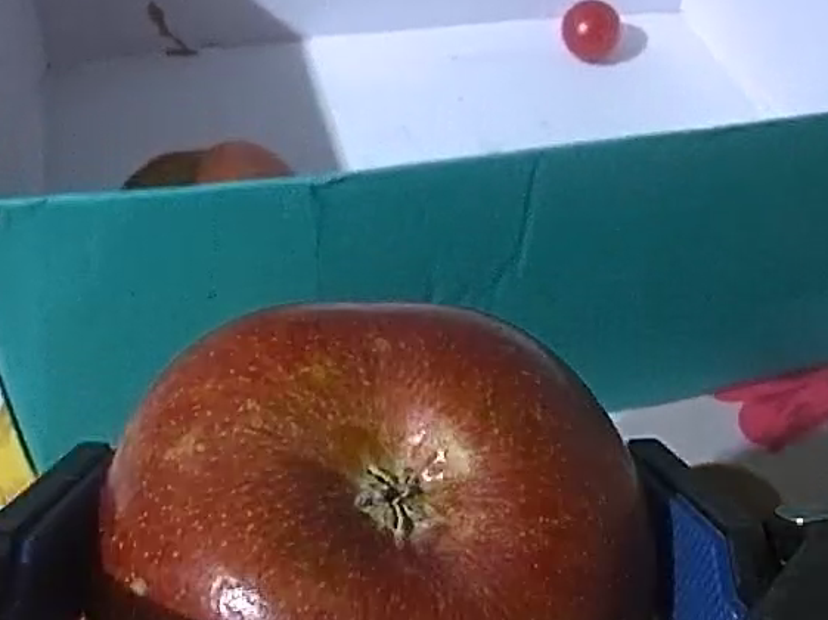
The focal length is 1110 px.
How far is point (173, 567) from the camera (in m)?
0.102
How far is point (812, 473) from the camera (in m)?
0.303
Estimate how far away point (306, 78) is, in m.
0.435
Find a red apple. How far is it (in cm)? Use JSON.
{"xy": [372, 526], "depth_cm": 10.2}
